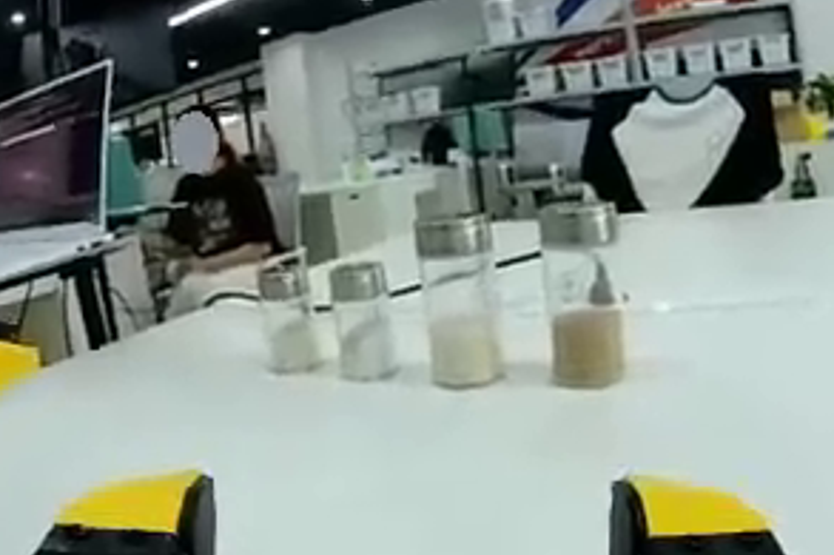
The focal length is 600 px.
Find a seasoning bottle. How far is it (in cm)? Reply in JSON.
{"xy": [579, 234], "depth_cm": 37.6}
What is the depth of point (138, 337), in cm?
67.8
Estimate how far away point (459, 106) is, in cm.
411.4
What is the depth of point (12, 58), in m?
4.460
